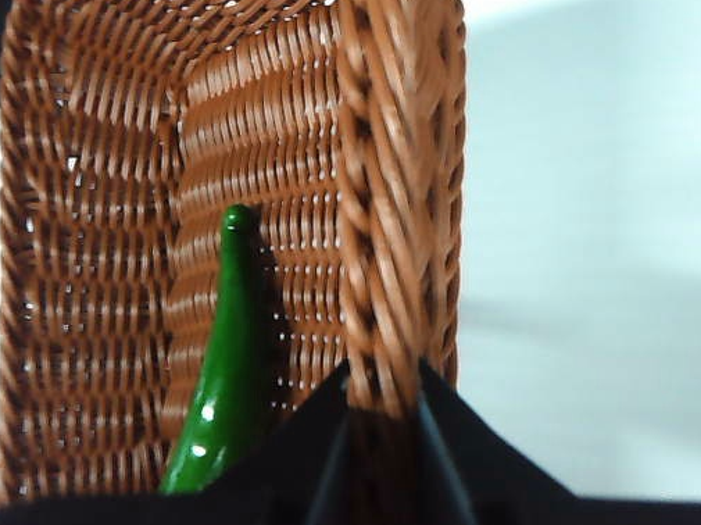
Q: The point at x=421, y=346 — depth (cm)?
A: 11 centimeters
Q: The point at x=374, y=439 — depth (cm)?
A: 11 centimeters
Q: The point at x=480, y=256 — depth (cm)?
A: 31 centimeters
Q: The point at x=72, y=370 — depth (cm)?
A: 24 centimeters
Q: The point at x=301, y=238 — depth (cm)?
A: 21 centimeters
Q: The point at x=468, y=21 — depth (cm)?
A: 36 centimeters
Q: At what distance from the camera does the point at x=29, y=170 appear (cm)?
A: 24 centimeters
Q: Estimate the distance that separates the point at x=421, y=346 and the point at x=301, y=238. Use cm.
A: 10 centimeters
